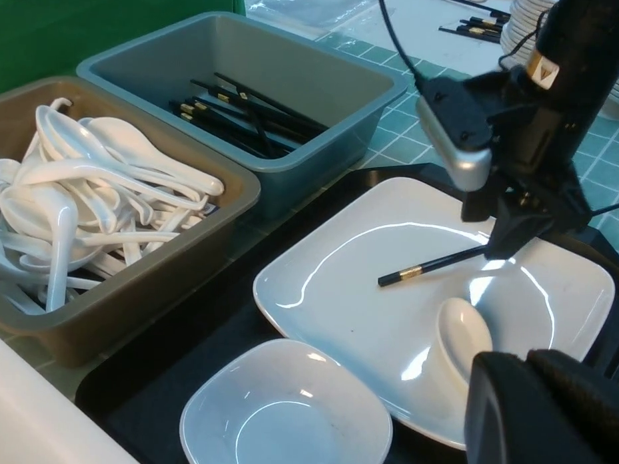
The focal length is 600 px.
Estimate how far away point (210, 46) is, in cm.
77.5
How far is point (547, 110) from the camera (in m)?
0.390
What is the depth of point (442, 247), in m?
0.556
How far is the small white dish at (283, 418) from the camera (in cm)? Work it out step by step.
Real size: about 13.4 cm
Opposite edges: (184, 407), (384, 407)
Apparent size = 384 - 184 = 200 px
Depth = focal length * real size / apparent size = 600 * 13.4 / 200 = 40.2 cm
